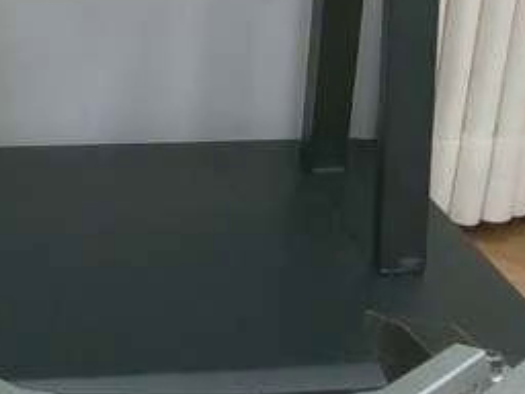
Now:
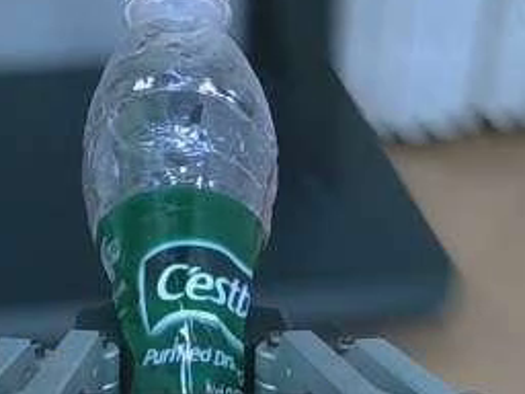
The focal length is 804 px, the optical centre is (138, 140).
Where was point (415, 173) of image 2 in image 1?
hidden
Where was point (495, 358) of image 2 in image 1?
out of view
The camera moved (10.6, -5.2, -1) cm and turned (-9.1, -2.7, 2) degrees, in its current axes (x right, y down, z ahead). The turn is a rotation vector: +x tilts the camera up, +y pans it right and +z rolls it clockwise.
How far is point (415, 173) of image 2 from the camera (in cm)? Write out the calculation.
Same point in image 1: hidden, so can't triangulate
Depth by eye ≈ 84.4 cm
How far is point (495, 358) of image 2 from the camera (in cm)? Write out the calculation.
Same point in image 1: out of view, so can't triangulate
Depth by eye ≈ 62.7 cm
